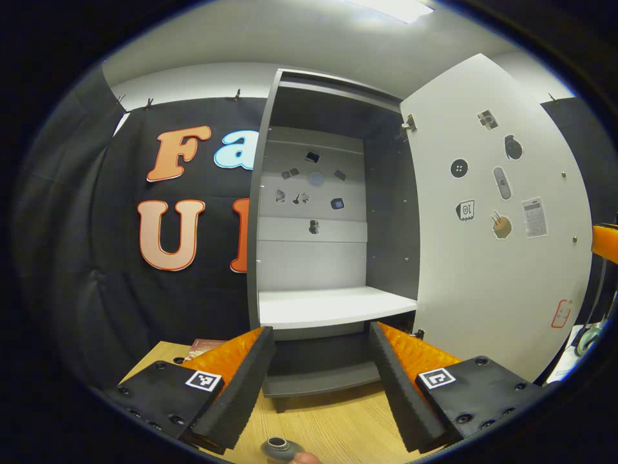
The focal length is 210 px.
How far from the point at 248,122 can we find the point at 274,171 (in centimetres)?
43.2

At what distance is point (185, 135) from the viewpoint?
0.72 metres

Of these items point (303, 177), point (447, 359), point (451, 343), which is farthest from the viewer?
point (303, 177)

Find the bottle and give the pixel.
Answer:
[282, 447]

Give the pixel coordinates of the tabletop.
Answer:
(333,428)

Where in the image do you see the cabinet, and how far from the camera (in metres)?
(320,225), 0.651 metres

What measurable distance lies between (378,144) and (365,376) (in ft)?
2.51

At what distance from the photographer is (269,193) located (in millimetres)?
634

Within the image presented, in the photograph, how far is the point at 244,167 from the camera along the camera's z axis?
78.2 centimetres

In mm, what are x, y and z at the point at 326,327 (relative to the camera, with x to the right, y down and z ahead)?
(52, 346, 591)

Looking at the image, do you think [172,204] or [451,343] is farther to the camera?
[172,204]

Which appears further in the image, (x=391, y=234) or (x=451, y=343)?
(x=391, y=234)

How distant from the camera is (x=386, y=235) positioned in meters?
0.56

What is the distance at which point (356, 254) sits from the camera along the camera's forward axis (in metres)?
0.68

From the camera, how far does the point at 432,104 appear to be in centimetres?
32.8

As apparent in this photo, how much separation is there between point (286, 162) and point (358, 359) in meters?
0.71

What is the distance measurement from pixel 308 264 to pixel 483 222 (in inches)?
19.78

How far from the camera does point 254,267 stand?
0.31 meters

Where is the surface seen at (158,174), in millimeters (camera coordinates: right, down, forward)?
(-650, -280, 683)

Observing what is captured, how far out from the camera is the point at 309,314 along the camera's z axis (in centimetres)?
35.2
